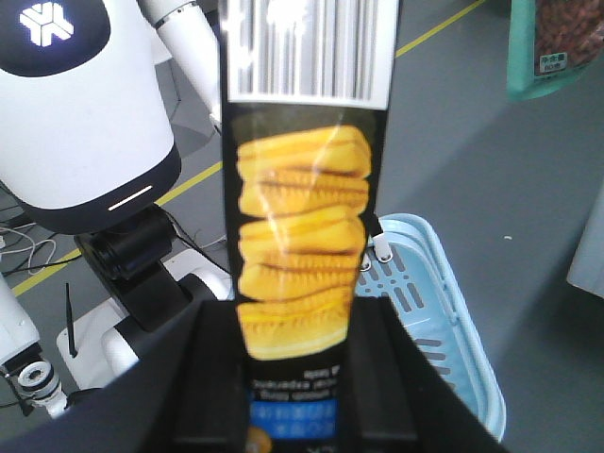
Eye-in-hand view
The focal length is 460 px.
| the spot at pixel (463, 91) depth (m) | 2.52 |
| measured depth of the spot at pixel (419, 137) (m) | 2.23 |
| est. distance the spot at pixel (419, 137) to the spot at pixel (434, 121) (m) | 0.16 |
| camera depth of the spot at pixel (403, 372) (m) | 0.09 |
